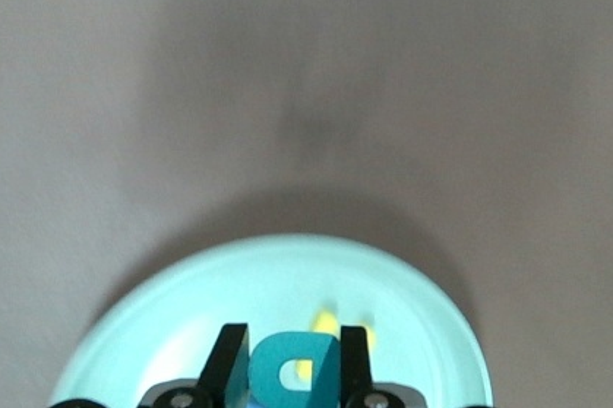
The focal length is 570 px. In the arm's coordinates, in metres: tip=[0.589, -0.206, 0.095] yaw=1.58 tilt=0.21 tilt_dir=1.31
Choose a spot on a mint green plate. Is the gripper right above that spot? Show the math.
Mint green plate: at (272, 284)
Where the gripper would land: (292, 377)
Gap right in the image ≈ 0.004 m
Gap up in the image ≈ -0.005 m (measured parallel to the ground, though from here the point appears above the landing spot)
Image right, in the arm's axes = (cos(yaw), sin(yaw)) = (cos(1.58), sin(1.58)) = (-0.009, 1.000)
Image up, in the arm's axes = (-sin(yaw), cos(yaw)) = (-1.000, -0.009)
Move = gap right × image right + gap up × image up = 0.004 × (-0.009, 1.000) + (-0.005) × (-1.000, -0.009) = (0.005, 0.004) m
Target = tip + move = (0.589, -0.206) + (0.005, 0.004) = (0.594, -0.202) m
Length of the move = √(0.005² + 0.004²) = 0.006 m
Lined up (within 0.02 m)? 0.006 < 0.02, so yes
